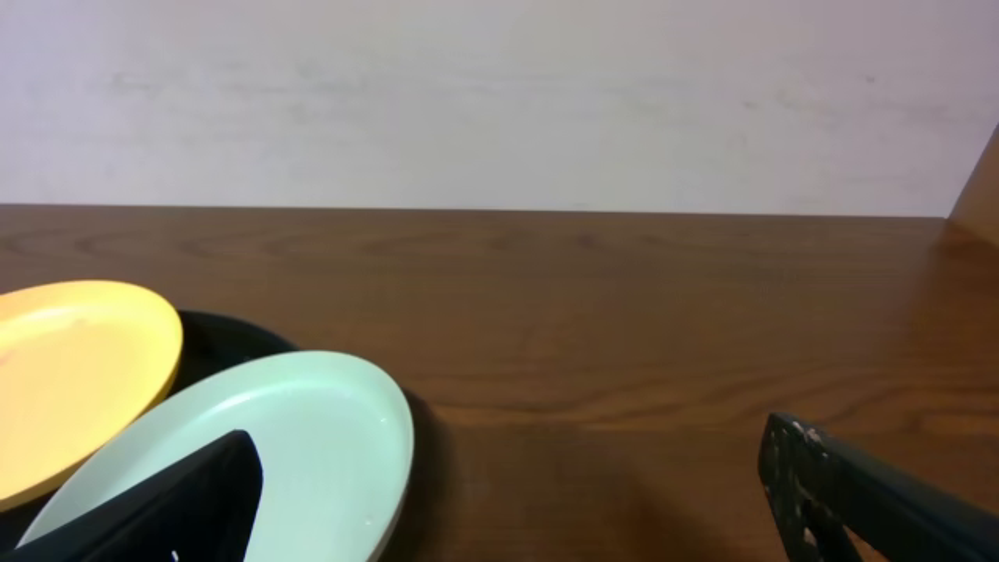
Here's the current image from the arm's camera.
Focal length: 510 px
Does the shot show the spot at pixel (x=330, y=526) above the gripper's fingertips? no
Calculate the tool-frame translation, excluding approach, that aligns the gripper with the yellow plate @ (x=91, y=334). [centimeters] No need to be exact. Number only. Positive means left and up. [29, -11]
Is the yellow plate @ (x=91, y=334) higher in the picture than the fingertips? yes
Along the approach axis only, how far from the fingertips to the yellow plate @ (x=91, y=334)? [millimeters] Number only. 236
